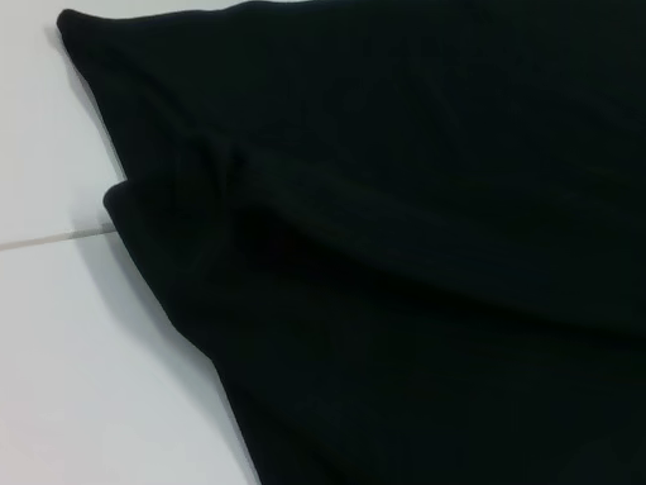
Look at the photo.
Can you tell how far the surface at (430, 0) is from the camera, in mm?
518 mm

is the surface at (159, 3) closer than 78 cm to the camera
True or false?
true

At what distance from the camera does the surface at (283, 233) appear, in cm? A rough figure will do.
32 cm

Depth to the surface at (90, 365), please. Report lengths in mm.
259 mm

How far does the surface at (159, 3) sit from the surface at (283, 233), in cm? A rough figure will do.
22 cm

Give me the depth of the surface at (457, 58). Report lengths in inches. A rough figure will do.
18 in

